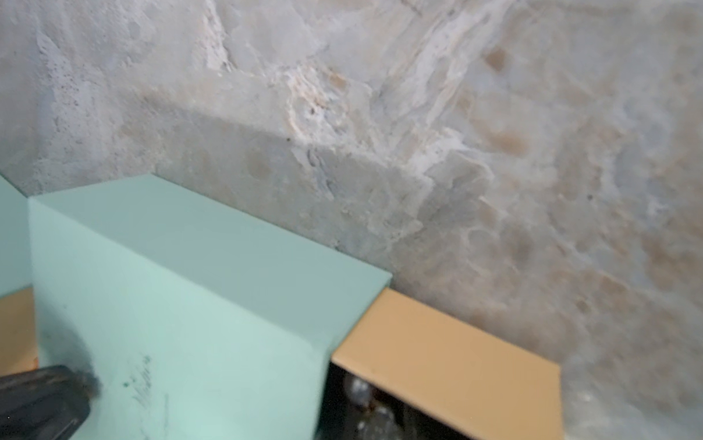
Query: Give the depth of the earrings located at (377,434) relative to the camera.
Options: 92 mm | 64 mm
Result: 92 mm
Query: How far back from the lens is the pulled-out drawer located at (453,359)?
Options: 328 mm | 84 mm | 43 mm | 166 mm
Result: 84 mm
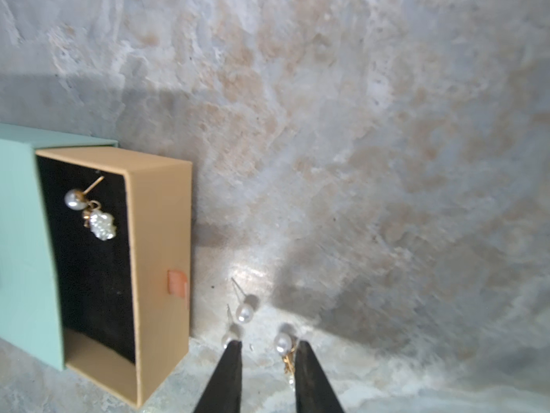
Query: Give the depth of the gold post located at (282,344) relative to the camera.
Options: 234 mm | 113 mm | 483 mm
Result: 113 mm
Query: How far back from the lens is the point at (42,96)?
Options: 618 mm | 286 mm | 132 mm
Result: 132 mm
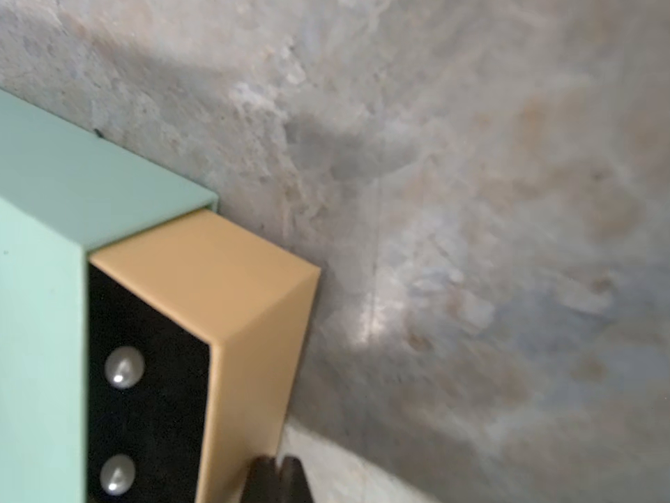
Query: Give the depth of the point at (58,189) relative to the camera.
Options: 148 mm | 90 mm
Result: 90 mm
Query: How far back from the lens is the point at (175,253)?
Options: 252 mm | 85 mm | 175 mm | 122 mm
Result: 85 mm
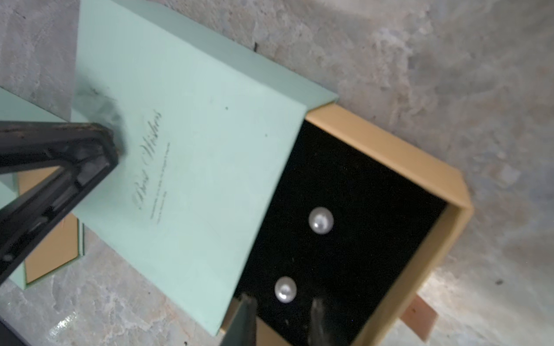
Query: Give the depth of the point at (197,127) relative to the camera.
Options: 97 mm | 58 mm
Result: 97 mm
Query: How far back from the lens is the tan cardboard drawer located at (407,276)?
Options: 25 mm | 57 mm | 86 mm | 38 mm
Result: 86 mm
